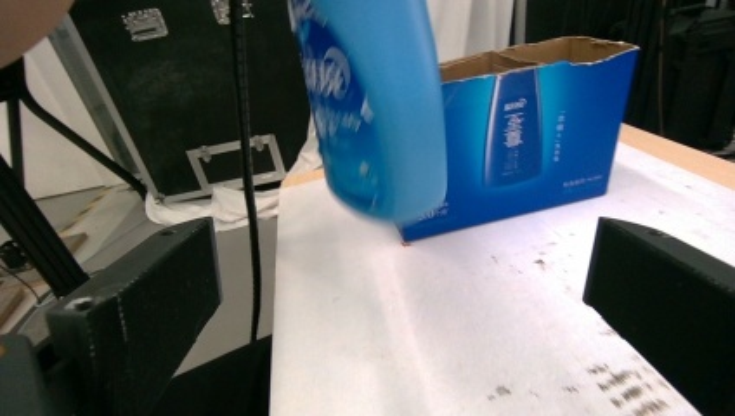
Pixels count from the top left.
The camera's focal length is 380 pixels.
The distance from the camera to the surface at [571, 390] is 0.249 meters.
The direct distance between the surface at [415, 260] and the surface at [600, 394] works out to 0.190 meters.
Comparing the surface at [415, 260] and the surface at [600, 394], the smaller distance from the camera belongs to the surface at [600, 394].
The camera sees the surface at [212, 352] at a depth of 1.169 meters.
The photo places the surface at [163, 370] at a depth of 0.068 meters.
